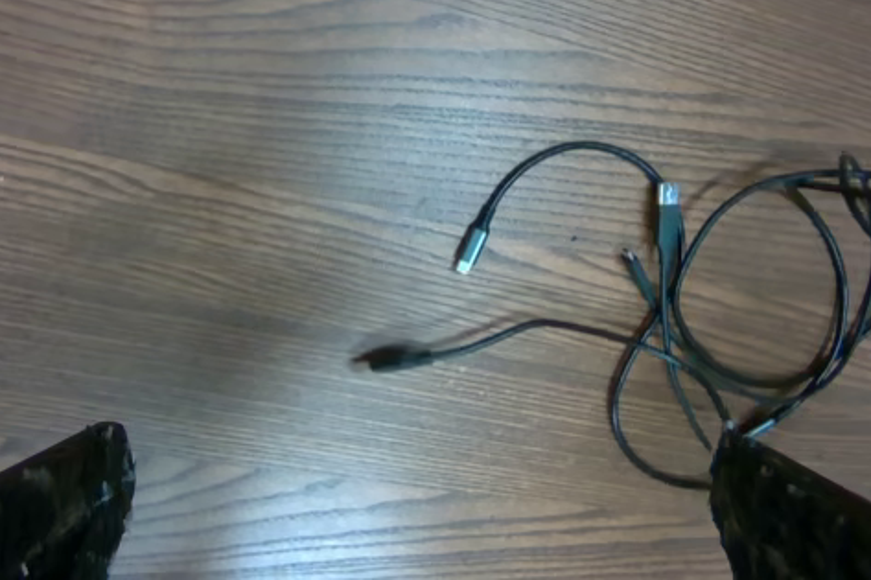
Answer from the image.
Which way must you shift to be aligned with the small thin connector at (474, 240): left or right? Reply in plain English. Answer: To bring the tool in line with the small thin connector at (474, 240), nudge it right.
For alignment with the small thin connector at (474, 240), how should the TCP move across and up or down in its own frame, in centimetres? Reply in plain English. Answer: To line the gripper up with the small thin connector at (474, 240) in its own frame, it should move 2.4 centimeters right and 7.9 centimeters down.
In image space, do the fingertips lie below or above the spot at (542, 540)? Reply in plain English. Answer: The fingertips appear above the spot at (542, 540) in the picture.
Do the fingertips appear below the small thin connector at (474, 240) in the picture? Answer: Yes.
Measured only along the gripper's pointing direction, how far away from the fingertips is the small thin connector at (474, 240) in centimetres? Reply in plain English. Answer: The approach-axis offset between the TCP and the small thin connector at (474, 240) is 25.0 centimeters.
